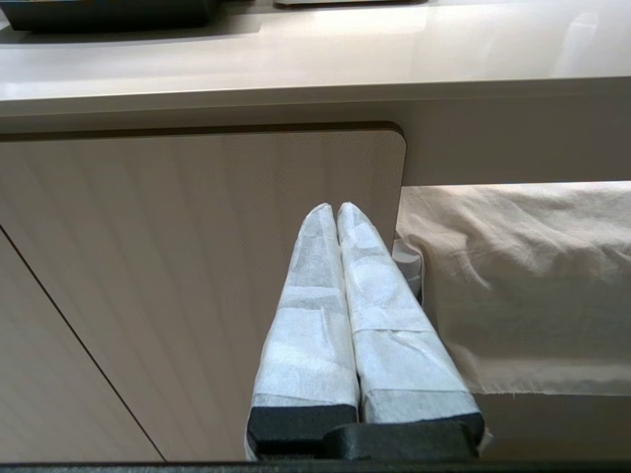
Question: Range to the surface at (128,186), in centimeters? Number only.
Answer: 39.3

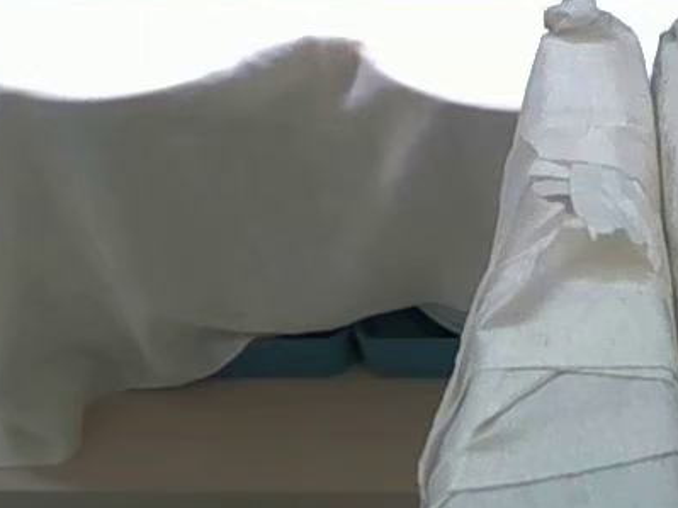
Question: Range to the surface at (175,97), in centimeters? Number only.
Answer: 64.0

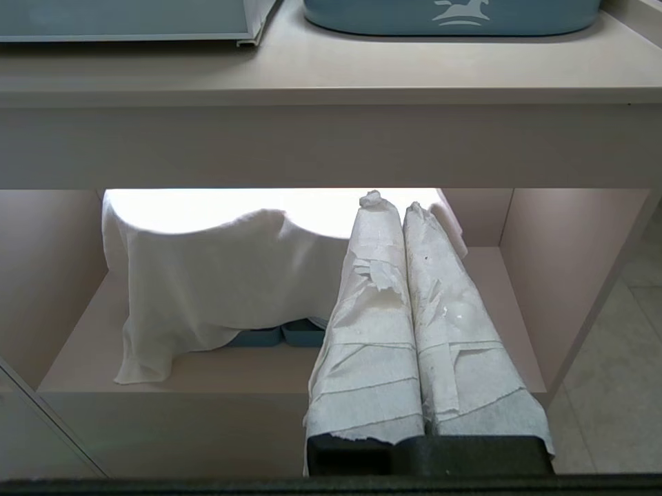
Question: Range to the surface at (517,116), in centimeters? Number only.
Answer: 37.4

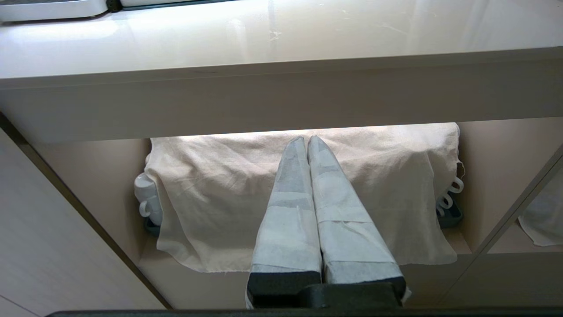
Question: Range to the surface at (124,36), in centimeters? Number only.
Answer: 42.2

